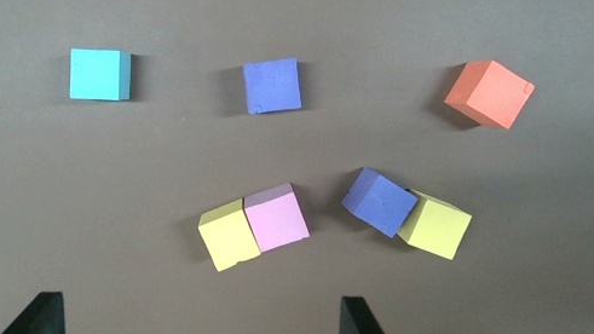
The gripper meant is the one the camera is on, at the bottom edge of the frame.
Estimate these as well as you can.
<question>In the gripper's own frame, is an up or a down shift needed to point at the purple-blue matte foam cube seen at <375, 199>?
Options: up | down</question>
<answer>down</answer>
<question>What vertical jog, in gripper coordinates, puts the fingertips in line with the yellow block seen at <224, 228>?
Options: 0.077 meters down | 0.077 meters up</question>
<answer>0.077 meters down</answer>
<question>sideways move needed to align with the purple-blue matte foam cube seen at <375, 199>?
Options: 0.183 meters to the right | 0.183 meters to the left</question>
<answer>0.183 meters to the right</answer>
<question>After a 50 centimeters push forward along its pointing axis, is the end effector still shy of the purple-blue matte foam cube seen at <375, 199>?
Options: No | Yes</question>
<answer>No</answer>
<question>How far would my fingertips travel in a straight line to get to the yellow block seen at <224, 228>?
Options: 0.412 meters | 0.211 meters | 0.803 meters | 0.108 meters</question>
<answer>0.412 meters</answer>
